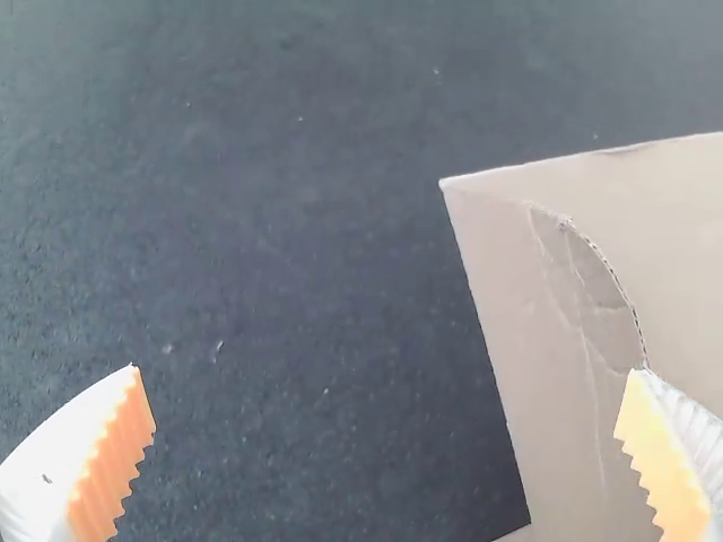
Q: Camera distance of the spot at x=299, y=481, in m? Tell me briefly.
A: The camera is separated from the spot at x=299, y=481 by 0.271 m.
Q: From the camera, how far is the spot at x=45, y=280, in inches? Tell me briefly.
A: The depth of the spot at x=45, y=280 is 11.4 in.
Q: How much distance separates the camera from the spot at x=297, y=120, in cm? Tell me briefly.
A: The spot at x=297, y=120 appears at a camera distance of 37.0 cm.
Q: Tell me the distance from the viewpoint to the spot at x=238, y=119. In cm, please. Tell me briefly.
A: From the viewpoint of this photo, the spot at x=238, y=119 is 36.2 cm away.
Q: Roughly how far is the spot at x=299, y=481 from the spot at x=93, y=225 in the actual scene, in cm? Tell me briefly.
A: Taking depth into account, the spot at x=299, y=481 and the spot at x=93, y=225 are 17.9 cm apart.
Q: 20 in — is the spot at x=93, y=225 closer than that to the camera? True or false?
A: True.
